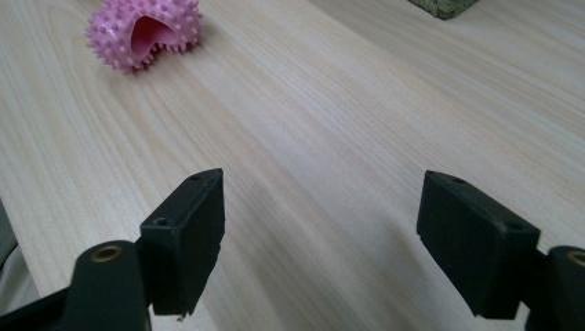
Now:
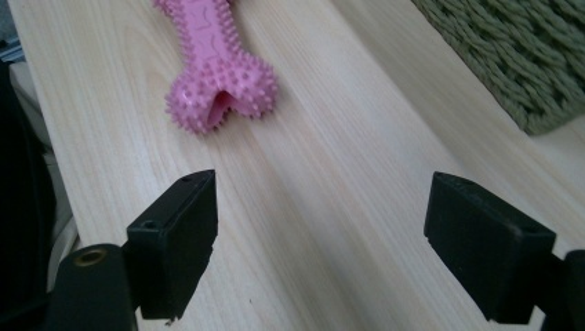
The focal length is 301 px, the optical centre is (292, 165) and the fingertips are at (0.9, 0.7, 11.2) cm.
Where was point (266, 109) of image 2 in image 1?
[193, 36]
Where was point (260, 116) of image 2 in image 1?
[188, 48]
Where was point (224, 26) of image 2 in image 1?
out of view
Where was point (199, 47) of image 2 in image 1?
out of view
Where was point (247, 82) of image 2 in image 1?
[165, 2]
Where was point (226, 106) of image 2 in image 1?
[153, 43]
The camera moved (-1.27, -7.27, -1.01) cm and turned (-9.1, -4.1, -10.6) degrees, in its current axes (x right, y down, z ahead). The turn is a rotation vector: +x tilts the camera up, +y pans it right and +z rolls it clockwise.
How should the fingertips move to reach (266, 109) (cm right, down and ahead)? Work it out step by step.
In image 1: (193, 36)
Lens distortion: small
With the camera's turn undone = (193, 36) rotated by (9.1, 4.1, 10.6) degrees = (240, -38)
Disparity in y = -38 - 109 = -147 px
Pixels from centre = -38 - 165 = -203 px
Depth = (focal length * move down - pixels from centre * move ahead) / disparity = (301 * (-7.27) - (-203) * (-1.01)) / (-147) = (-2188.27 - 205.03) / (-147) = -2393.3 / (-147) = 16.3 cm
Right of the camera = (x - centre x) * depth / focal length = (266 - 292) * 16.3 / 301 = -1.4 cm
Down from the camera = (y - centre y) * depth / focal length = (109 - 165) * 16.3 / 301 = -3.0 cm
Offset = (right, down, depth) - fingertips = (-1.4, -3.0, 16.3) - (0.9, 0.7, 11.2) = (-2.3, -3.7, 5.1) cm
Between the fingers? no
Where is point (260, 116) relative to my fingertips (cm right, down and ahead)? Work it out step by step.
In image 1: (188, 48)
Lens distortion: small
With the camera's turn undone = (188, 48) rotated by (9.1, 4.1, 10.6) degrees = (233, -25)
Disparity in y = -25 - 116 = -141 px
Pixels from centre = -25 - 165 = -190 px
Depth = (focal length * move down - pixels from centre * move ahead) / disparity = (301 * (-7.27) - (-190) * (-1.01)) / (-141) = (-2188.27 - 191.9) / (-141) = -2380.17 / (-141) = 16.9 cm
Right of the camera = (x - centre x) * depth / focal length = (260 - 292) * 16.9 / 301 = -1.8 cm
Down from the camera = (y - centre y) * depth / focal length = (116 - 165) * 16.9 / 301 = -2.8 cm
Offset = (right, down, depth) - fingertips = (-1.8, -2.8, 16.9) - (0.9, 0.7, 11.2) = (-2.7, -3.5, 5.7) cm
Between the fingers? no
